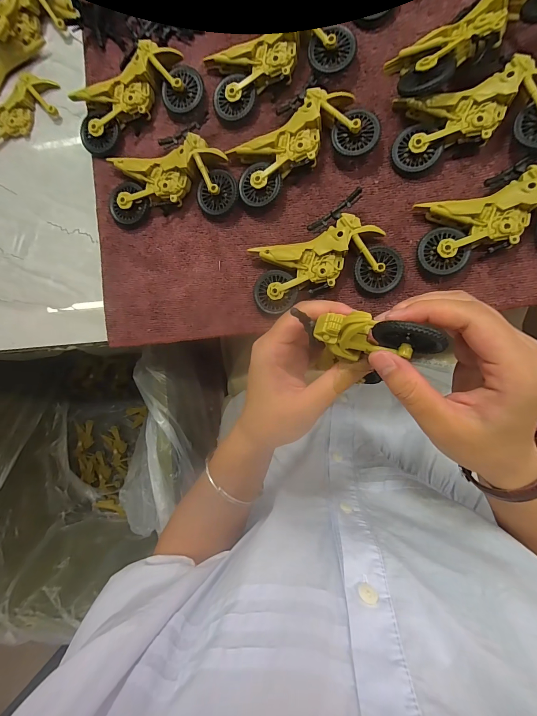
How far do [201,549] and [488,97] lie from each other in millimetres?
409

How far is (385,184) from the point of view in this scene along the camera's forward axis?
256 millimetres

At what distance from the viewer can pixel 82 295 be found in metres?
0.307

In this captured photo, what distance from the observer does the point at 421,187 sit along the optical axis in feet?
0.828

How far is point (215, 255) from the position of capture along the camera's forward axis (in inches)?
11.04

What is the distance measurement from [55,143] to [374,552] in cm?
44.7

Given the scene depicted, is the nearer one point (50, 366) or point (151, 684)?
point (151, 684)

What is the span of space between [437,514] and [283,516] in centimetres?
12.8

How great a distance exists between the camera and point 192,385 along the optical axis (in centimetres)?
48.8

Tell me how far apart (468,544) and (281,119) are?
0.355 meters

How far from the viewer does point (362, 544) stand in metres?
0.213

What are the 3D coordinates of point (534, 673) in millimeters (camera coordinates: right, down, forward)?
(120, 142, 143)

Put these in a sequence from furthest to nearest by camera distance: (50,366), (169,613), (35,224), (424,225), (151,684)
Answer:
(50,366)
(35,224)
(424,225)
(169,613)
(151,684)

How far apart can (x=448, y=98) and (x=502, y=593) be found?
32.4 centimetres

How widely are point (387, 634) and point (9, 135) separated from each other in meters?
0.502

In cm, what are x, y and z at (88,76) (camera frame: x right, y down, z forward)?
(-16.5, -25.9, 29.0)

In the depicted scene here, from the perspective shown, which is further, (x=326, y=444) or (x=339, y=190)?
(x=326, y=444)

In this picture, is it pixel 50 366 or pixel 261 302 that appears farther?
pixel 50 366

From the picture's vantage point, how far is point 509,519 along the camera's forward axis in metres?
0.244

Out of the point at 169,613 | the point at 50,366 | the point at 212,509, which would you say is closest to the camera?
the point at 169,613

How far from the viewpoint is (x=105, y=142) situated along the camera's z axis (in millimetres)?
281

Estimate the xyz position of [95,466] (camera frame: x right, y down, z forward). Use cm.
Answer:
(-41.3, 26.0, 75.6)

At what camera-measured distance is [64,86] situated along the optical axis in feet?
0.988
